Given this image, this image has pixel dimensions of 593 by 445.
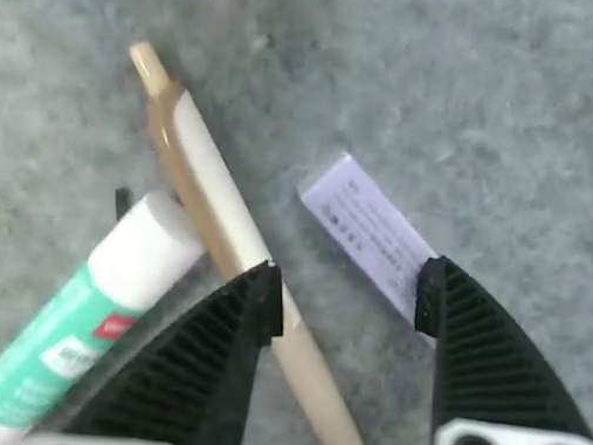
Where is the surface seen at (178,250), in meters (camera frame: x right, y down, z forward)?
(-0.028, 0.007, 0.128)

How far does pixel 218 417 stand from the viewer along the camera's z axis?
3.64 inches

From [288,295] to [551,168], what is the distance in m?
0.07

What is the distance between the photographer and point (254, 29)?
114 mm

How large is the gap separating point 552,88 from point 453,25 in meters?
0.03

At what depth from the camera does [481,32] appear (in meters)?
0.11

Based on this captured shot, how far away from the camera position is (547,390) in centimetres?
8.8

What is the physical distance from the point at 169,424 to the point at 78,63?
7.9cm

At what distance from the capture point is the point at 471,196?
0.12 m

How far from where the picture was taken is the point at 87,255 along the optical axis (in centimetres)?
13.2

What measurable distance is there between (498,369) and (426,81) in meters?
0.06

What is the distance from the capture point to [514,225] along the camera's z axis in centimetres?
12.5

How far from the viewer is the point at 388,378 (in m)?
0.14

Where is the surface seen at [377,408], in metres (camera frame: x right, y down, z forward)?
(0.021, 0.049, 0.140)

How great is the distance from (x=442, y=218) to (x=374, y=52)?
4.2 cm

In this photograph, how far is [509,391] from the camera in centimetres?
8.9

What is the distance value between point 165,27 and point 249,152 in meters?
0.03

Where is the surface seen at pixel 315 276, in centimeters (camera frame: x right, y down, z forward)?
(0.5, 1.3, 13.1)
